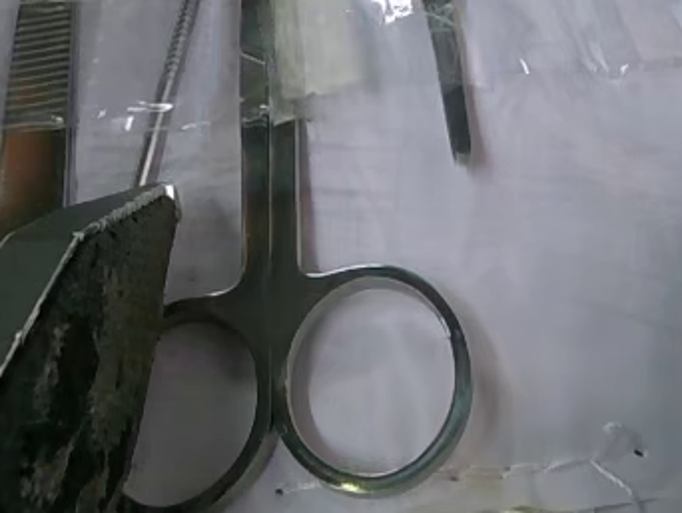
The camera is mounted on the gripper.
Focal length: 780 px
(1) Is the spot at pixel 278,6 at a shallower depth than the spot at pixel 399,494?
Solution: No.
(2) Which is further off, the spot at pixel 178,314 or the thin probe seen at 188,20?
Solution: The thin probe seen at 188,20.
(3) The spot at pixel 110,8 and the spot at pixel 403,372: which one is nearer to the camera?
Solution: The spot at pixel 403,372.
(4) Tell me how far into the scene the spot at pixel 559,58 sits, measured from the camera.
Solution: 12.2 centimetres.
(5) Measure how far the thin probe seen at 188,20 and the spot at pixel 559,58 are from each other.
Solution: 6.2 centimetres.
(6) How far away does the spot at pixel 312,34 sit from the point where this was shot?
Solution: 12.6 centimetres.
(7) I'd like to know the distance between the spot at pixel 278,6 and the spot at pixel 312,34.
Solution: 0.9 centimetres.
